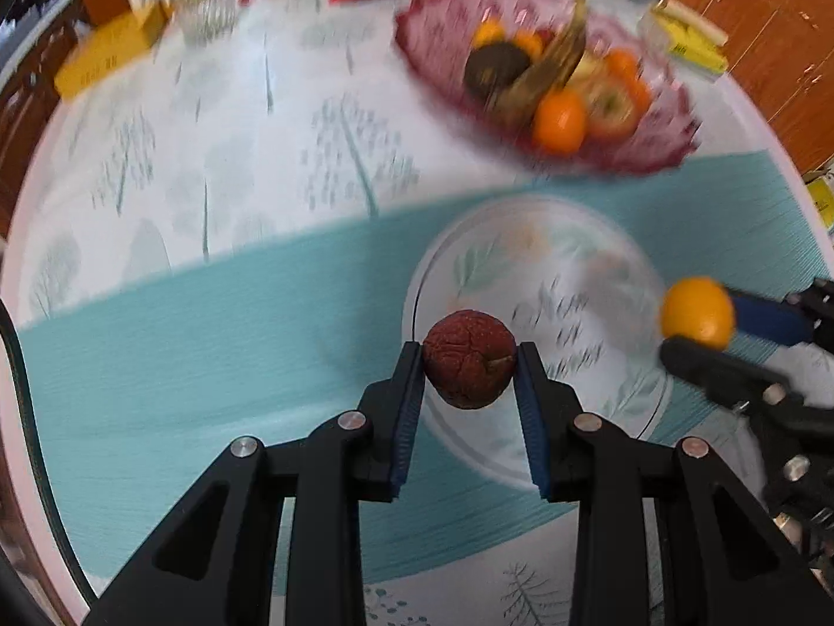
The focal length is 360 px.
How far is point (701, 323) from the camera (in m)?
0.11
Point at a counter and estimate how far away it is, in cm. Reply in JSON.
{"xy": [172, 146], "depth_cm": 23.5}
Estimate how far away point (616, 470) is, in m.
0.06
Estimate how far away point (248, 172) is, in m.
0.24
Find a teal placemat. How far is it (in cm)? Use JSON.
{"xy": [201, 335], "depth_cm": 18.7}
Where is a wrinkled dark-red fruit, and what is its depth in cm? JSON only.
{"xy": [469, 367], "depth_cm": 10.7}
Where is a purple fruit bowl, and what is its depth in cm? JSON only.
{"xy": [672, 152], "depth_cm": 23.3}
